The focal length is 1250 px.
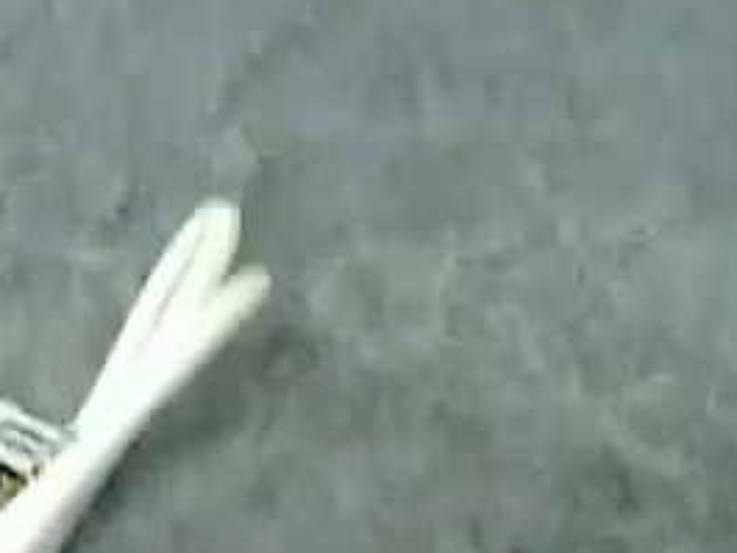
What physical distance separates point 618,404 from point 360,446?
1.77 inches

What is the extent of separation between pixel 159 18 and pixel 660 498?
147 mm

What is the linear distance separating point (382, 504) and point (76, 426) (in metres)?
0.053

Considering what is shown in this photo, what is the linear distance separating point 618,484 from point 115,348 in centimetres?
9.1

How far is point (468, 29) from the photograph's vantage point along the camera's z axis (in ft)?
0.903

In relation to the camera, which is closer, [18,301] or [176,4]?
[18,301]

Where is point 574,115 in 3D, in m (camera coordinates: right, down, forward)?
(0.040, -0.031, 0.260)

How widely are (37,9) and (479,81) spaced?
9.9 cm

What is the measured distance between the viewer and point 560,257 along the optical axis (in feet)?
0.784

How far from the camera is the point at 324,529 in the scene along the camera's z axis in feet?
0.668

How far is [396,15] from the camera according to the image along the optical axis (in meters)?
0.278

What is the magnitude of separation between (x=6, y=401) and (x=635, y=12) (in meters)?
0.153

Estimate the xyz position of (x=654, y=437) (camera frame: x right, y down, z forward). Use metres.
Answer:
(0.048, 0.027, 0.219)

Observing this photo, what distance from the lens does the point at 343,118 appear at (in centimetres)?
26.1

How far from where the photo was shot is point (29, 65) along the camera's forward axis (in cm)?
27.1

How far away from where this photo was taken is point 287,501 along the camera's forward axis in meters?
0.206

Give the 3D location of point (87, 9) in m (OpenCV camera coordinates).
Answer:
(-0.062, -0.059, 0.281)

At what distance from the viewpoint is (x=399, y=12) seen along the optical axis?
0.915 ft

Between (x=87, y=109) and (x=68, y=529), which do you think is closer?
(x=68, y=529)

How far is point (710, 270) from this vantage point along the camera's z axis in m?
0.239

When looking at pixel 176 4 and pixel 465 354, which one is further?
pixel 176 4
